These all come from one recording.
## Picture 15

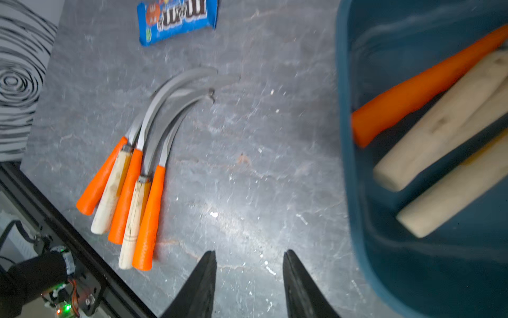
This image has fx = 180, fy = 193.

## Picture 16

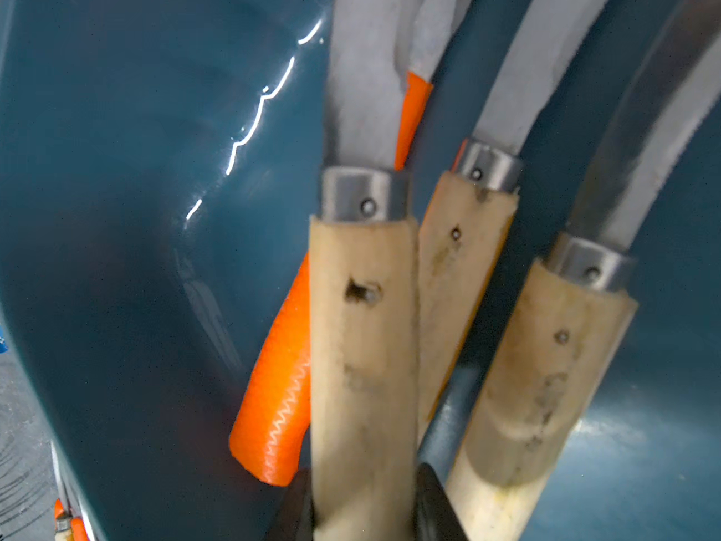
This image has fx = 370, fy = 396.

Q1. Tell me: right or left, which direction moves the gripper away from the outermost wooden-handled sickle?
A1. left

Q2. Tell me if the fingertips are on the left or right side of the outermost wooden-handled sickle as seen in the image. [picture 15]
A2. right

